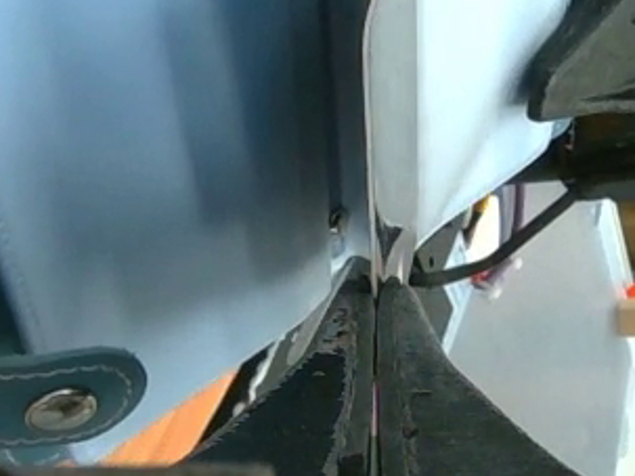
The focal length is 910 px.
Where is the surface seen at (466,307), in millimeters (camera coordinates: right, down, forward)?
(89, 41, 537)

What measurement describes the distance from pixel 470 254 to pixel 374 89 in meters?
0.395

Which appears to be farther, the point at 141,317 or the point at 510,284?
the point at 510,284

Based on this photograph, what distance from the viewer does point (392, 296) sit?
0.131 m

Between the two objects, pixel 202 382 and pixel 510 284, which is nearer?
pixel 202 382

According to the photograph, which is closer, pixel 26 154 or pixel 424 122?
pixel 26 154

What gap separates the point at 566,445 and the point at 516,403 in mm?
130

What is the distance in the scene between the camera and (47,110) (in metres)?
0.121

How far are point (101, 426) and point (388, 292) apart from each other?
0.044 m

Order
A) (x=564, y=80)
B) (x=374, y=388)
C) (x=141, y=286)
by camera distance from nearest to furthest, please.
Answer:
(x=374, y=388)
(x=141, y=286)
(x=564, y=80)

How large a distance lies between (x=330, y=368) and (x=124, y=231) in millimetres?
51

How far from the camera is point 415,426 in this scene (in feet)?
0.287

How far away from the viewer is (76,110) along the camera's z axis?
0.410 ft

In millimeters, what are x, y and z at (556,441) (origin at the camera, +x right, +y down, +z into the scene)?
(184, 155, 691)

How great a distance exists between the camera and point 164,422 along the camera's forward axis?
1.009ft

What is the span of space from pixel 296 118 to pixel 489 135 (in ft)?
0.175

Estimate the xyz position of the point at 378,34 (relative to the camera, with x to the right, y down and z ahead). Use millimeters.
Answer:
(11, -35, 153)

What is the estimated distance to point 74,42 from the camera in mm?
120

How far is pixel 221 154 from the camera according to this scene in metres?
0.149

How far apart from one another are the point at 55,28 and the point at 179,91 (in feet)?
0.079

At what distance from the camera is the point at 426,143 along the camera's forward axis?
17.6 cm

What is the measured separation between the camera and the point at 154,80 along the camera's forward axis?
0.434ft

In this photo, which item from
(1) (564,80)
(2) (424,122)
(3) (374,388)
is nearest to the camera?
(3) (374,388)
